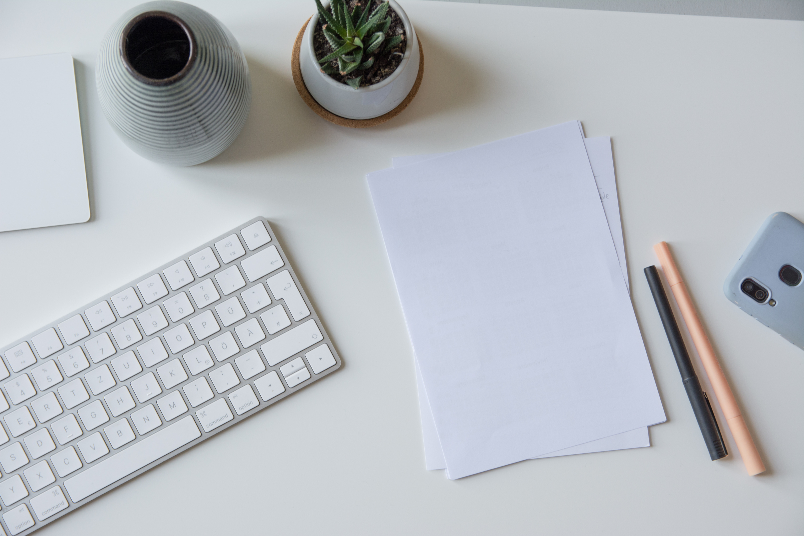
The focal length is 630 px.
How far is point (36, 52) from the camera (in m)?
0.422
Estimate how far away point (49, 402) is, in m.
0.401
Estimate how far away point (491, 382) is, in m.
0.423
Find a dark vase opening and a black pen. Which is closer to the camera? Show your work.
Dark vase opening: at (158, 47), depth ~ 36.9 cm
Black pen: at (687, 370), depth ~ 42.8 cm
Comparison: 36.9 < 42.8
Answer: dark vase opening
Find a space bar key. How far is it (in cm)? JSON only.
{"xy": [132, 459], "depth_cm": 40.3}
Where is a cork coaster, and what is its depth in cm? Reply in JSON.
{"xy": [339, 118], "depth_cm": 41.9}
